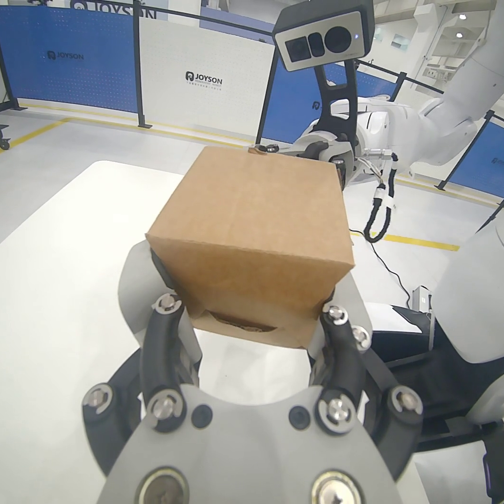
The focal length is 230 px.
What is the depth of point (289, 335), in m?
0.12
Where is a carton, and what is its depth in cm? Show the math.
Pixel: (251, 229)
Endpoints: (149, 228), (354, 262)
Span in pixels = √((354 - 149)² + (262 - 228)²) = 208 px
Physical span ≈ 7.6 cm
Distance from the camera = focal length × physical span / span in pixels = 230 × 7.6 / 208 = 8.4 cm
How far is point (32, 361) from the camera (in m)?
0.24
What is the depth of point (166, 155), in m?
2.20
